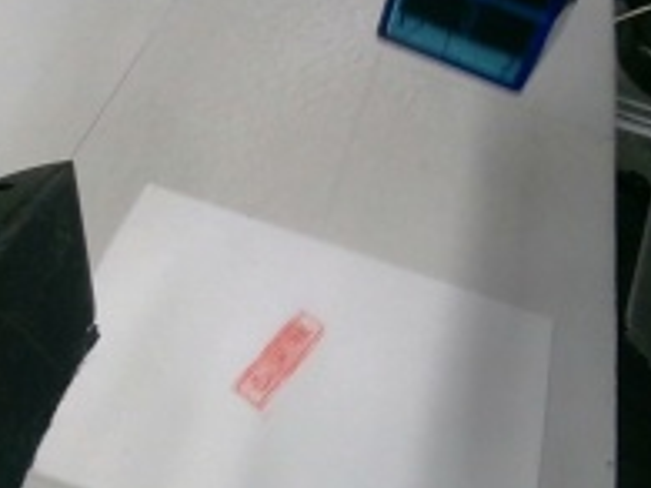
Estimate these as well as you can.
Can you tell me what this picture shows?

A white sheet of paper with a red rectangular mark on it lies on a pale surface, with a blue object near the top and dark gripper parts at the sides.

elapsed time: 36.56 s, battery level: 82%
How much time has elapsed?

36.56 s

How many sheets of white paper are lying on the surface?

There is one sheet of white paper.

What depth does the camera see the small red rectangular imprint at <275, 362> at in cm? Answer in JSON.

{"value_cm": 21.9}

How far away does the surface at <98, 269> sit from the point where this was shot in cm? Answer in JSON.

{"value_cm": 22.7}

